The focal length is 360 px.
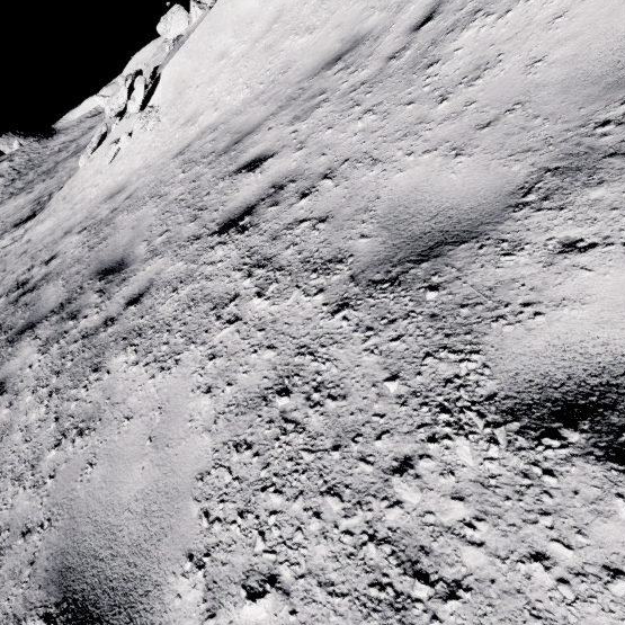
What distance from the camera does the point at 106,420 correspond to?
2799 mm

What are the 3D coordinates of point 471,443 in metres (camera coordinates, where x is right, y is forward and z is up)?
(0.60, 1.36, -0.49)

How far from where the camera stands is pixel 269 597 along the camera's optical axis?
1442 mm

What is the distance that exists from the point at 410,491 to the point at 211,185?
4362 mm

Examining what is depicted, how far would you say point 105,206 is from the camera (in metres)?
7.77

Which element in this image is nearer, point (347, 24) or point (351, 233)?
point (351, 233)

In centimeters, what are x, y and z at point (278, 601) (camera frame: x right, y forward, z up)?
(-13, 142, -111)

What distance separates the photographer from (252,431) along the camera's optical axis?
1.96 meters

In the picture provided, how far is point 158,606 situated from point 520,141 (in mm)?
3072

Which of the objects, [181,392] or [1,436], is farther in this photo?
[1,436]

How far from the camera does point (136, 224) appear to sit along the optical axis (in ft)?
18.0

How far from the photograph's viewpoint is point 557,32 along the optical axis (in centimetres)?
238

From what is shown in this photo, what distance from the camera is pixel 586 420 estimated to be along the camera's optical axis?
1214 mm

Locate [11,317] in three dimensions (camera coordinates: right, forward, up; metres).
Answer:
(-5.02, 6.07, -0.07)

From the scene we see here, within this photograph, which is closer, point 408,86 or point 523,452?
point 523,452

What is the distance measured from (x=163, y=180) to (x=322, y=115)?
11.3 feet

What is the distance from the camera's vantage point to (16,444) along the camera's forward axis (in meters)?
3.33

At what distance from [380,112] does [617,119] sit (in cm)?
194

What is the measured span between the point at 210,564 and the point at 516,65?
3.56m

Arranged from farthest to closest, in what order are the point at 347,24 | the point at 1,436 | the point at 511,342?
the point at 347,24 → the point at 1,436 → the point at 511,342

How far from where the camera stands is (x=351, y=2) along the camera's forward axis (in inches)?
207

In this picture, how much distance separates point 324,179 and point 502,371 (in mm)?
2276

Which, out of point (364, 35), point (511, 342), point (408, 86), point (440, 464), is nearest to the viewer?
point (440, 464)
